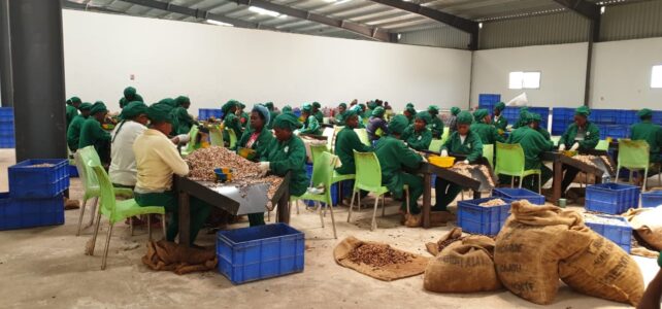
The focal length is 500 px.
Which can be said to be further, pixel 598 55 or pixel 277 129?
pixel 598 55

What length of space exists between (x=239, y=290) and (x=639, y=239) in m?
3.57

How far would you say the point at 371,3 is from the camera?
14586mm

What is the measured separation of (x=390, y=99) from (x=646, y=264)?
444 inches

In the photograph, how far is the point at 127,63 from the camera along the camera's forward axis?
11.0 meters

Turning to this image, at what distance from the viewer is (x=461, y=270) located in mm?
3303

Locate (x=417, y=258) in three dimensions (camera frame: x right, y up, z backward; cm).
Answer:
(70, -84, -403)

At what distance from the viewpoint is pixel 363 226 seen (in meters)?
5.14

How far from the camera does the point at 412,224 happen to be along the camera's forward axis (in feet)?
16.9

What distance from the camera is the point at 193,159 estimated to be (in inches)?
158

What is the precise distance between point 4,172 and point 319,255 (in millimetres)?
6307

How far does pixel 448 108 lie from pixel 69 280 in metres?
14.2

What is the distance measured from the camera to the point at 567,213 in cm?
323

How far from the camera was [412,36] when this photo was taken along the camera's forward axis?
61.4 feet

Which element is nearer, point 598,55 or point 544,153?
point 544,153

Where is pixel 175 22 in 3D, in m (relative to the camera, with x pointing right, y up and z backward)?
(-3.59, 3.07, -11.52)

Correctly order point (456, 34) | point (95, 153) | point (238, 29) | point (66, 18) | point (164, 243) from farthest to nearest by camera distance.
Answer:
point (456, 34) → point (238, 29) → point (66, 18) → point (95, 153) → point (164, 243)

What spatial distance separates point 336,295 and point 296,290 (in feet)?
0.89

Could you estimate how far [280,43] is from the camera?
12969 mm

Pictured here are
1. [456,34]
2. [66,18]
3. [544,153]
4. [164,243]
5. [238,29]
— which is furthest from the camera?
[456,34]

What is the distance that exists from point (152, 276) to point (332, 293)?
1311mm

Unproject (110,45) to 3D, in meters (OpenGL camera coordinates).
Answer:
(-4.78, 2.36, -10.81)

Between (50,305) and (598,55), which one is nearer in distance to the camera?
(50,305)
